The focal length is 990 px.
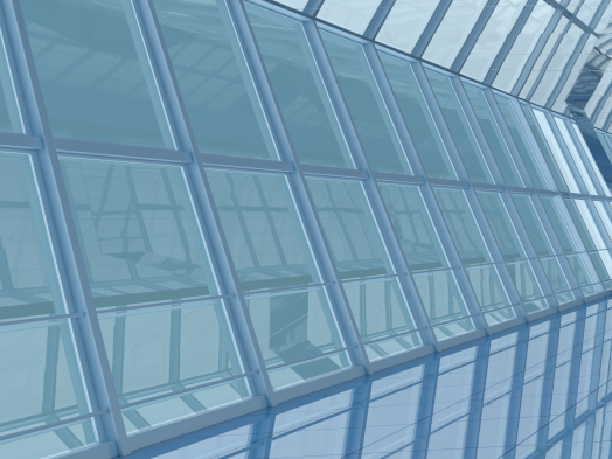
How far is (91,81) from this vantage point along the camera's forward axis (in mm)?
46934

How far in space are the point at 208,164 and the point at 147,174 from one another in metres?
34.5

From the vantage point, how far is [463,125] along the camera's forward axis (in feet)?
118

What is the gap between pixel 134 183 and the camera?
1746 inches

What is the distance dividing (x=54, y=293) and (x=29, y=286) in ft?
5.24

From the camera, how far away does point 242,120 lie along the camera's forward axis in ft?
133

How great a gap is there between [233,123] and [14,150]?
33268 mm

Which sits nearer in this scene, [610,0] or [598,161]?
[610,0]

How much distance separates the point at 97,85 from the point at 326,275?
37368 mm

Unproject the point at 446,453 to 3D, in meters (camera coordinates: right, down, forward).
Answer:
(0.78, 1.17, 5.90)

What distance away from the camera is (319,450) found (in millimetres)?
6612

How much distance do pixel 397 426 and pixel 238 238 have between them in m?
32.6

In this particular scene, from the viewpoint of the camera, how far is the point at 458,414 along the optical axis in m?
7.34

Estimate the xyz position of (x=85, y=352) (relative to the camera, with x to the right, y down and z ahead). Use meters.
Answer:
(-1.55, 0.80, 7.73)

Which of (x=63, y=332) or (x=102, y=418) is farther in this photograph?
(x=63, y=332)

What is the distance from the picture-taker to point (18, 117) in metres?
49.2

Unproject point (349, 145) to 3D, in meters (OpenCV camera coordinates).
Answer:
(0.57, -1.09, 13.35)

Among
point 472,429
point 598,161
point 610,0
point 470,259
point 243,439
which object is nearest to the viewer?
point 472,429

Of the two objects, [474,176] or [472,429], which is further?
[474,176]

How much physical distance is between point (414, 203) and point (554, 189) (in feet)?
38.2

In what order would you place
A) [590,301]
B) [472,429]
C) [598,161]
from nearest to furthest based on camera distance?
[472,429]
[590,301]
[598,161]

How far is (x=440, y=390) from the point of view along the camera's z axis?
347 inches

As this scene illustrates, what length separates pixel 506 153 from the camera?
36432 mm
